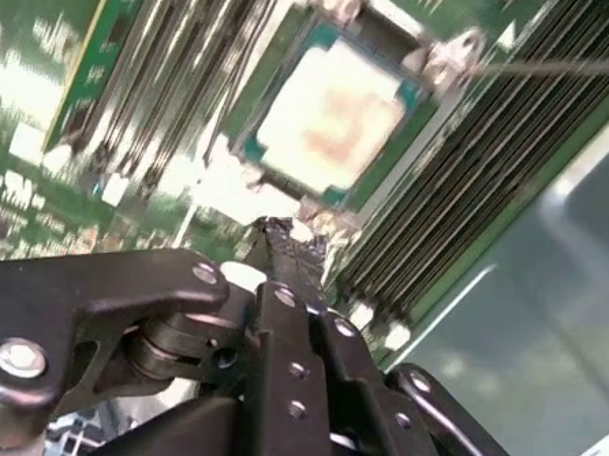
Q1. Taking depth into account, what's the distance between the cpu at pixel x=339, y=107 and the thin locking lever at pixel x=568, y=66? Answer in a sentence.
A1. The thin locking lever at pixel x=568, y=66 lies at a distance from the cpu at pixel x=339, y=107 of about 8.3 cm.

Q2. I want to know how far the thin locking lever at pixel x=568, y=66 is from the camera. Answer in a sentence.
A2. The thin locking lever at pixel x=568, y=66 appears at a camera distance of 19.1 cm.

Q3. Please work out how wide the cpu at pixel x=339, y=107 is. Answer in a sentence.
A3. To fit around the cpu at pixel x=339, y=107, the fingers should spread 4.3 cm.

